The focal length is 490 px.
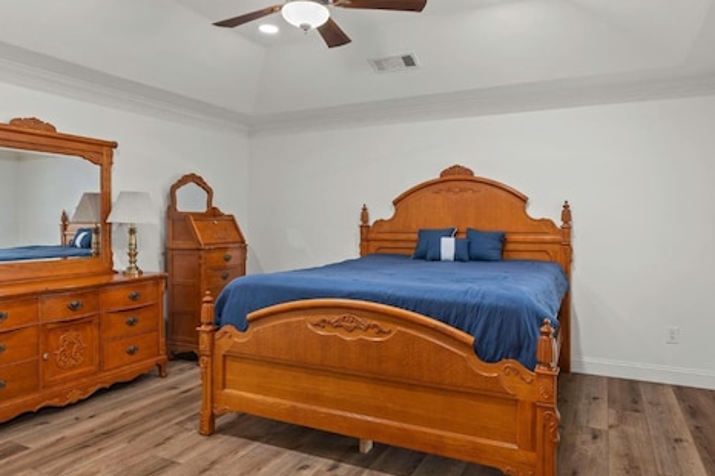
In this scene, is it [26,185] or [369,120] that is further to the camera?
[369,120]

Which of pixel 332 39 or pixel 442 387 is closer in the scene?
pixel 442 387

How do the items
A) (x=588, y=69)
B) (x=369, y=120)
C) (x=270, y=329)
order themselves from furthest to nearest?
1. (x=369, y=120)
2. (x=588, y=69)
3. (x=270, y=329)

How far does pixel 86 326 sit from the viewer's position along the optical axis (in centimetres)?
355

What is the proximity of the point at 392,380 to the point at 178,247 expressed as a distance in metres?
2.95

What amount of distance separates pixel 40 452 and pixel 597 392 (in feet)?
12.1

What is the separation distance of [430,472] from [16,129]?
3.60 meters

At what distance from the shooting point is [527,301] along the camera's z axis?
2226mm

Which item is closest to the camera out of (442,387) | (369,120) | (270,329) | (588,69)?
(442,387)

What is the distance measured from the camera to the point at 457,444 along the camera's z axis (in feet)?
7.44

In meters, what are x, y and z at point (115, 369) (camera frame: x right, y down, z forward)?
(-1.80, 0.98, 3.72)

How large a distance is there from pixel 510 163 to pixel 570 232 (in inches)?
32.4

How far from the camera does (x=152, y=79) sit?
4.09 m

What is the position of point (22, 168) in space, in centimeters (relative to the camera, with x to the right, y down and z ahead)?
(-245, -51, 367)

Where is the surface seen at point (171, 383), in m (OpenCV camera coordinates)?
(-1.49, 1.16, 3.98)

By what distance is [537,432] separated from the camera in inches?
81.9

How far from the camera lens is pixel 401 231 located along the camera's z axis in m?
4.87

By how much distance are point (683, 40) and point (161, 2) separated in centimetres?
351

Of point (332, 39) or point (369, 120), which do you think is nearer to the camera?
point (332, 39)

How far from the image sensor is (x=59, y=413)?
11.0ft

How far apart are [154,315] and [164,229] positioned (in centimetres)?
107

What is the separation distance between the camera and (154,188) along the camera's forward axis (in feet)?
15.3

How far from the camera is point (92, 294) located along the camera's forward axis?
3.59 meters
